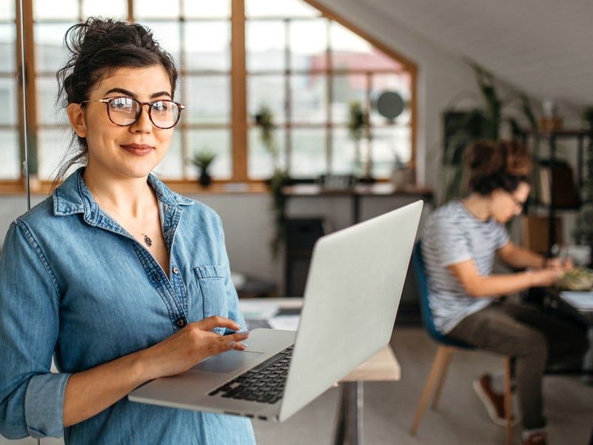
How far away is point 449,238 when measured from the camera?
3.33m

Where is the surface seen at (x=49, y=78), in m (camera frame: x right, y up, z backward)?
(-0.56, 0.33, -1.87)

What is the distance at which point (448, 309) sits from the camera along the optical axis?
11.2 ft

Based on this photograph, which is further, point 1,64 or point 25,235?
point 1,64

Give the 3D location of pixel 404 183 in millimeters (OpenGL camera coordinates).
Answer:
(736, 262, -5648)

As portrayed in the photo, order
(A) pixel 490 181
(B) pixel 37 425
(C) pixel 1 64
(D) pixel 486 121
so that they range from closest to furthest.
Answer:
1. (B) pixel 37 425
2. (C) pixel 1 64
3. (A) pixel 490 181
4. (D) pixel 486 121

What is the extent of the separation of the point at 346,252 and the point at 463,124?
4.37m

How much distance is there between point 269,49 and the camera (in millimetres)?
5802

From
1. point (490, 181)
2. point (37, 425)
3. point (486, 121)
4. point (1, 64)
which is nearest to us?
point (37, 425)

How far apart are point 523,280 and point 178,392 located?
2.47 meters

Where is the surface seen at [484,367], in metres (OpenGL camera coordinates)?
(1.02, -0.79, -4.49)

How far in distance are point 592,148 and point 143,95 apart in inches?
143

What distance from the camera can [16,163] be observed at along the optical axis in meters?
1.93

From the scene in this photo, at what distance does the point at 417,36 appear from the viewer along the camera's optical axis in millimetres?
5630

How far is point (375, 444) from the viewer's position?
11.6 feet

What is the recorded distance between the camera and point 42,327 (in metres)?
1.11

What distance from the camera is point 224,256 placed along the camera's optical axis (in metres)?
1.37

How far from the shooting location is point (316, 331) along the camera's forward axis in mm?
1010

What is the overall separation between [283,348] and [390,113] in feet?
15.4

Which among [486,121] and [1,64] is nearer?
[1,64]

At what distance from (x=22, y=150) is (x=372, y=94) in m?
4.54

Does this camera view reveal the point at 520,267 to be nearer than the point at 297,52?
Yes

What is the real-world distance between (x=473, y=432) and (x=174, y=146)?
8.67ft
